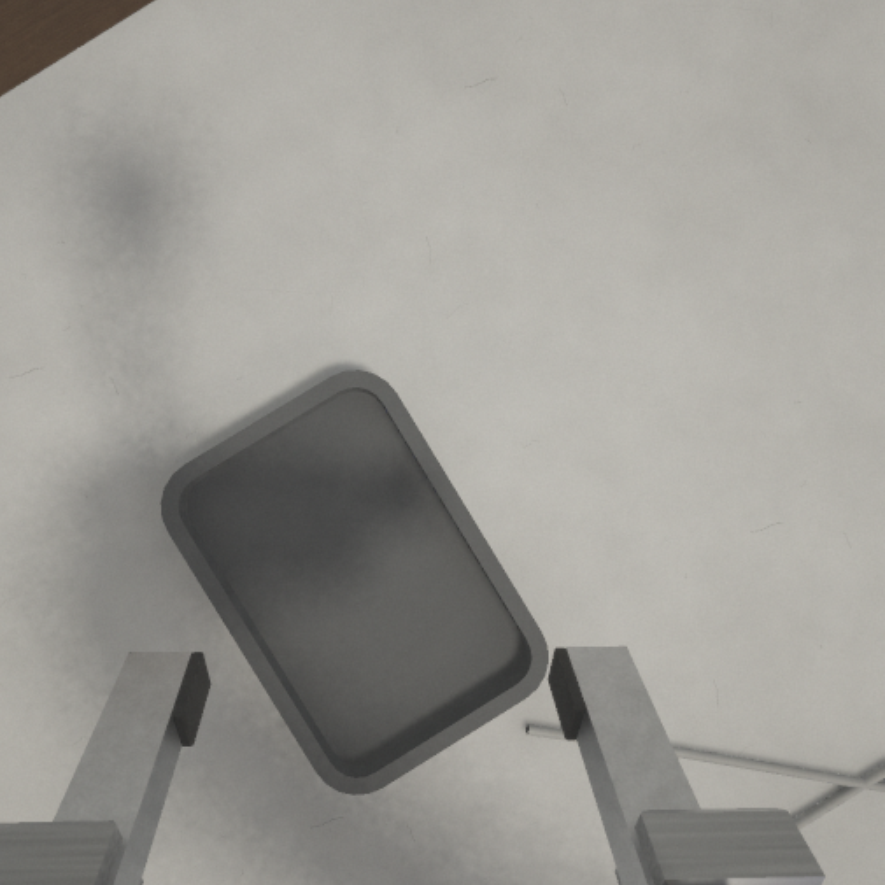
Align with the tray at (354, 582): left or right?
To line up with the tray, the gripper must shift left.
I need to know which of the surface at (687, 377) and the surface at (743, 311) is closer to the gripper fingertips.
Of the surface at (687, 377) and the surface at (743, 311), the one with less distance to the fingertips is the surface at (687, 377).
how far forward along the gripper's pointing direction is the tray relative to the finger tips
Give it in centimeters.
Only counting the approach direction, the tray is forward of the fingertip plane by 8.6 cm.
